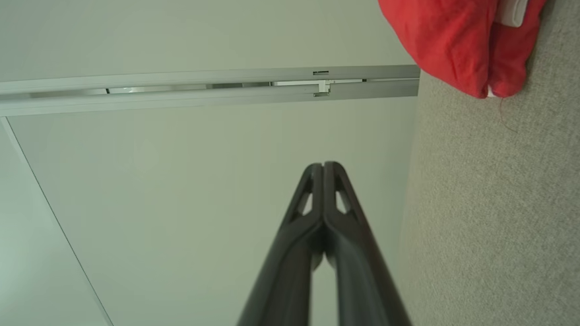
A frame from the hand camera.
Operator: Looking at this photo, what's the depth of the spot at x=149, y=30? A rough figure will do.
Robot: 0.60 m from the camera.
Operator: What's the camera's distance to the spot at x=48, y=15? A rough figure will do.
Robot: Estimated at 0.59 m.
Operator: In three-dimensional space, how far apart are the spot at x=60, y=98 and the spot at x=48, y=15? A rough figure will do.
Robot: Roughly 0.16 m in a straight line.
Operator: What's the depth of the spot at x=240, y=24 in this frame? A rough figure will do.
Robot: Somewhere near 0.59 m.
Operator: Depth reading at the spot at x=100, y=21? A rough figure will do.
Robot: Maybe 0.59 m.
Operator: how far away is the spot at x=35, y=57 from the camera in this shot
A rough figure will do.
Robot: 0.62 m, roughly.
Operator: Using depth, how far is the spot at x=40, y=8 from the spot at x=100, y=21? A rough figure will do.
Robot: Just about 0.11 m.
